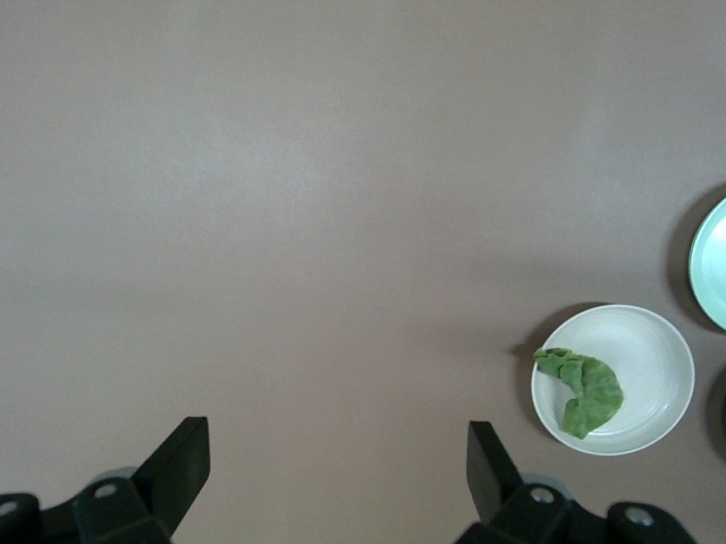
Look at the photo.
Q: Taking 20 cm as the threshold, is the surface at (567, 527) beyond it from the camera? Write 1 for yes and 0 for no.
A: 0
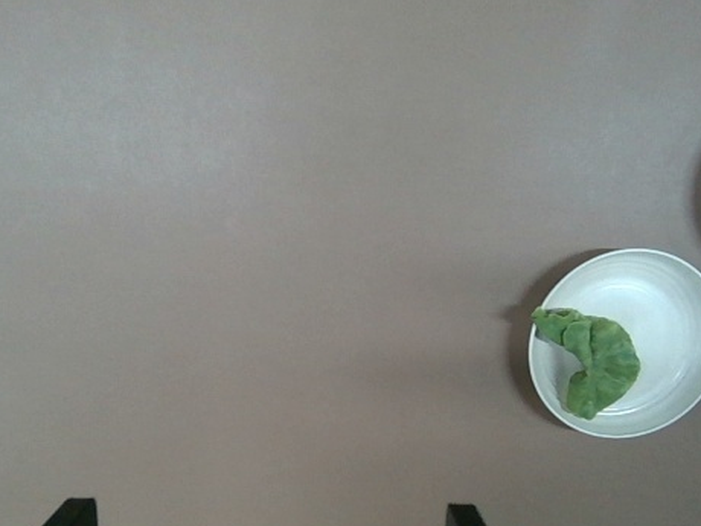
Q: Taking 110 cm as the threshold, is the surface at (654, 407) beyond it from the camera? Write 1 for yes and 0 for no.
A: 0
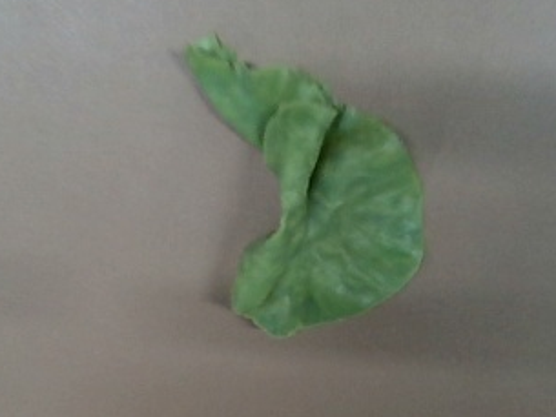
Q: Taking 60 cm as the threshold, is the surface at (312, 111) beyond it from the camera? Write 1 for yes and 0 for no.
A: 0
